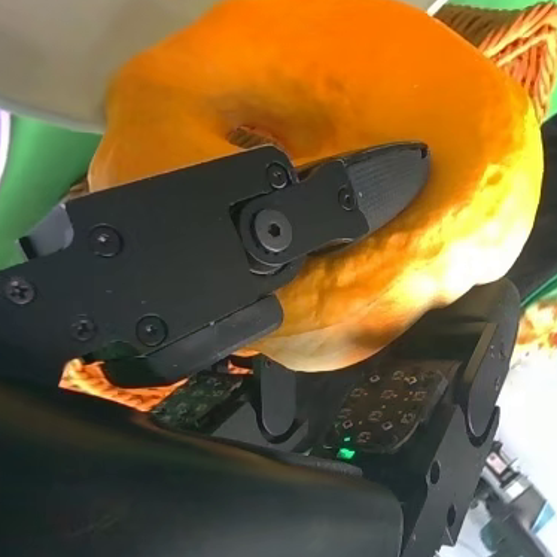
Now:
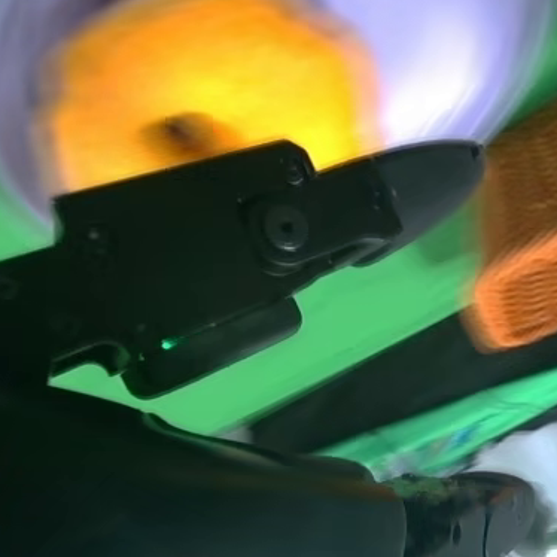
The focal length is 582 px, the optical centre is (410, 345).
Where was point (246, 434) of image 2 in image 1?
out of view
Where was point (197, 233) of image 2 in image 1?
on the gripper
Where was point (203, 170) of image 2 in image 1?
on the gripper
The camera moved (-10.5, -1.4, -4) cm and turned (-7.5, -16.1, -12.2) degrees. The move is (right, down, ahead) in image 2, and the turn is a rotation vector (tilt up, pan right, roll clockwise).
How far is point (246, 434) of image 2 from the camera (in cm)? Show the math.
Match in image 1: out of view, so can't triangulate
Depth ≈ 89.1 cm
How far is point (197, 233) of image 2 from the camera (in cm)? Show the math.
Match in image 1: it moves with the camera, so can't triangulate
Depth ≈ 7.4 cm
